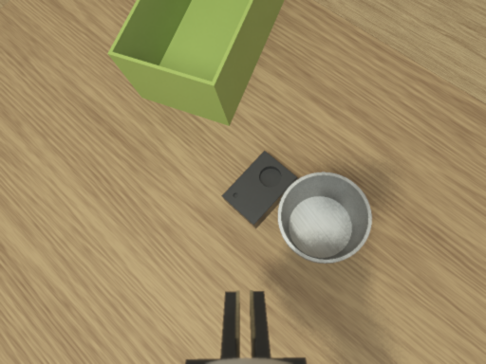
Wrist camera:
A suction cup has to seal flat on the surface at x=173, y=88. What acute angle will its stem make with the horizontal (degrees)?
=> 0
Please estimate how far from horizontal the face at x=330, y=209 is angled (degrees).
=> 0
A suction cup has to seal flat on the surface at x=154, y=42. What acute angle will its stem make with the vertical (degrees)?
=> 90
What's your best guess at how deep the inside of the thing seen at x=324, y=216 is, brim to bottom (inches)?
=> 2
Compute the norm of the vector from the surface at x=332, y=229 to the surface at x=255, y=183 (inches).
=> 3
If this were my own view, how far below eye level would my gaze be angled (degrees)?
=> 72
